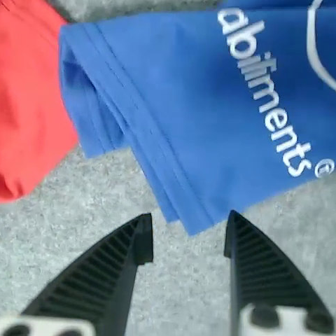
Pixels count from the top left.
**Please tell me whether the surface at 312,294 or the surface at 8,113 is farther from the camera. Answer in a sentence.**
Given the surface at 312,294 and the surface at 8,113, the farther one from the lens is the surface at 8,113.

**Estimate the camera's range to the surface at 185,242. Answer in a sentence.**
Measured from the camera, the surface at 185,242 is 22.8cm away.

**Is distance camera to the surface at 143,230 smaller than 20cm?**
yes

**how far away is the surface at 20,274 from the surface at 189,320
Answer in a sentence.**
The surface at 189,320 and the surface at 20,274 sit about 13.8cm from each other.

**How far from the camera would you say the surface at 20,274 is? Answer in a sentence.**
From the viewpoint of this photo, the surface at 20,274 is 25.0cm away.

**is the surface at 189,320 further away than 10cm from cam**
yes

